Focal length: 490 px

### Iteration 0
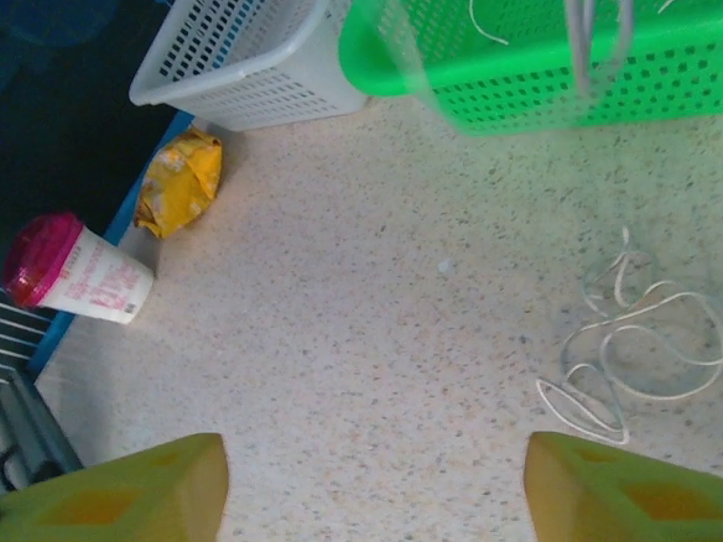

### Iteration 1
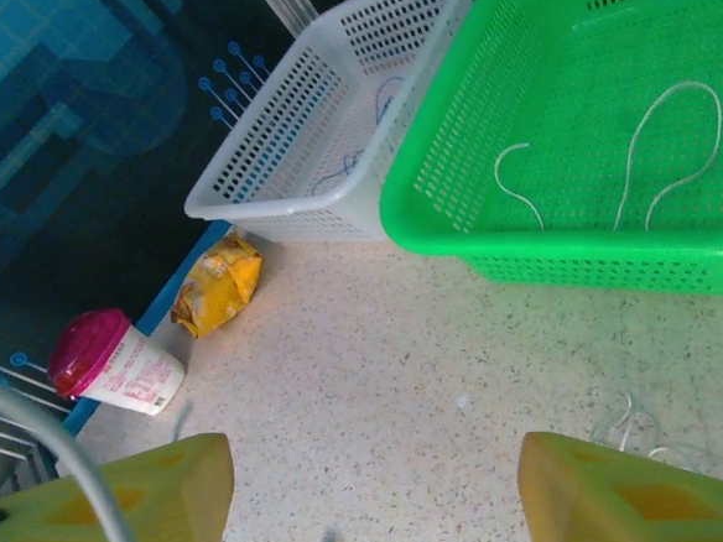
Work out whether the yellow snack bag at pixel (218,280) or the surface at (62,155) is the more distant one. I'd go with the surface at (62,155).
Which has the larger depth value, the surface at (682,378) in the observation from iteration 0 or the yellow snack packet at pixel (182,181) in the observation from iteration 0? The yellow snack packet at pixel (182,181) in the observation from iteration 0 sits farther back.
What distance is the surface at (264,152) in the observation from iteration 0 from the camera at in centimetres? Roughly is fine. Estimated at 49 cm.
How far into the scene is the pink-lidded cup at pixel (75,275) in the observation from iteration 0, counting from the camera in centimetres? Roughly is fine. It's roughly 44 cm from the lens.
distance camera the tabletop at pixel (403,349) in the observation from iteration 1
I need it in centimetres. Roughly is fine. It's roughly 39 cm from the lens.
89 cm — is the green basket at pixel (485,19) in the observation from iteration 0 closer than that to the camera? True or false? True.
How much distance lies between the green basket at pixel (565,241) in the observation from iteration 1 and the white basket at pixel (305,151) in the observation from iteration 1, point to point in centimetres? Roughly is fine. About 45 cm.
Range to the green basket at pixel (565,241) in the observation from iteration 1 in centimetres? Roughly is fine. Depth: 24 cm.
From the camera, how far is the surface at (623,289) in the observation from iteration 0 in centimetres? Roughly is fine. Depth: 24 cm.
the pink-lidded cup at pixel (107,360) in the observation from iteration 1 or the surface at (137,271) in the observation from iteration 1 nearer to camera The closer one is the pink-lidded cup at pixel (107,360) in the observation from iteration 1.
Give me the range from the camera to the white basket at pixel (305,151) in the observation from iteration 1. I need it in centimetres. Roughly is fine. Estimated at 63 cm.
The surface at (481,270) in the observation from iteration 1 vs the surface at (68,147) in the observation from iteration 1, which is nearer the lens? the surface at (481,270) in the observation from iteration 1
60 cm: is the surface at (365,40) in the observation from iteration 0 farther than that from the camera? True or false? False.
